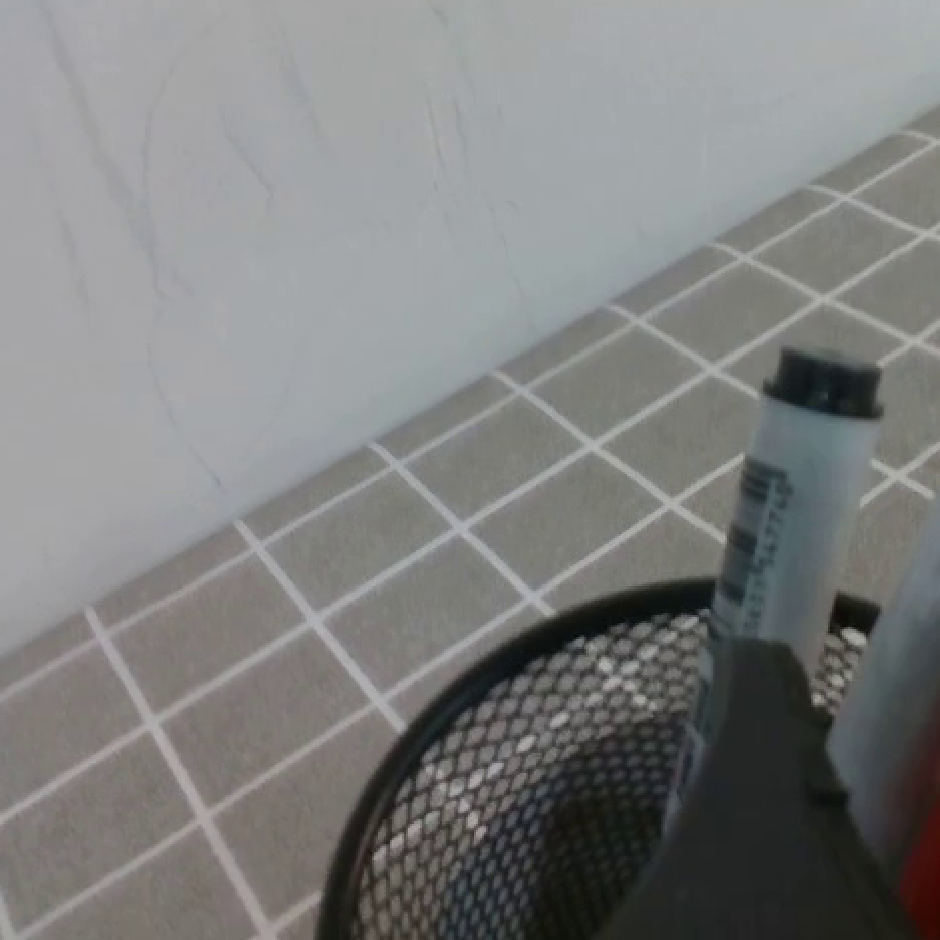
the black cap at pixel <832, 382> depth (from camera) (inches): 6
